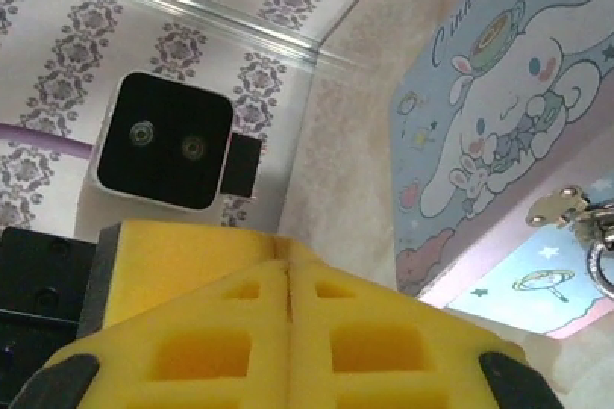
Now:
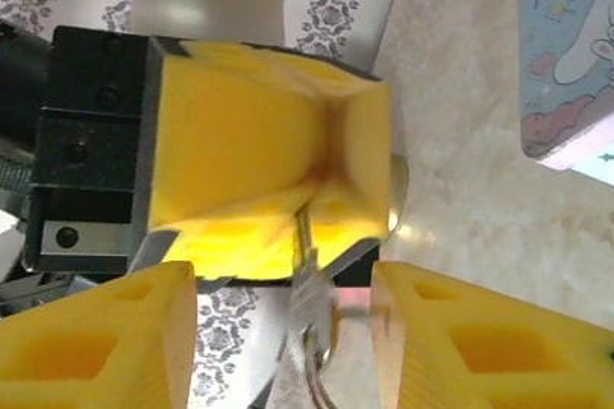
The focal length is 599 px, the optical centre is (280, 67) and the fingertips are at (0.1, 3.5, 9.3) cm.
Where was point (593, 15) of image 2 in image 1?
[448, 144]
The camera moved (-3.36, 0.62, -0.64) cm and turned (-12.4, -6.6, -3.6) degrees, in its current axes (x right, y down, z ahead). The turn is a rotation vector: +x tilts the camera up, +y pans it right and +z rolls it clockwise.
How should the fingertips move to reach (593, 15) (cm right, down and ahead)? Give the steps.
Same point in image 1: (448, 144)
Lens distortion: small
Without the rotation = (448, 144) rotated by (12.4, 6.6, 3.6) degrees = (523, 27)
Parallax in x = 523 − 593 = -70 px
Pixels from centre = 523 − 280 = 243 px
Depth = (focal length × move right − pixels from centre × move ahead) / parallax = (599 × (-3.36) − 243 × (-0.64)) / (-70) = (-2012.64 − (-155.52)) / (-70) = -1857.12 / (-70) = 26.5 cm
Right of the camera = (x − centre x) × depth / focal length = (593 − 280) × 26.5 / 599 = 13.8 cm
Down from the camera = (y − centre y) × depth / focal length = (15 − 67) × 26.5 / 599 = -2.3 cm
Offset = (right, down, depth) − fingertips = (13.8, -2.3, 26.5) − (0.1, 3.5, 9.3) = (13.7, -5.8, 17.2) cm
Between the fingers? no
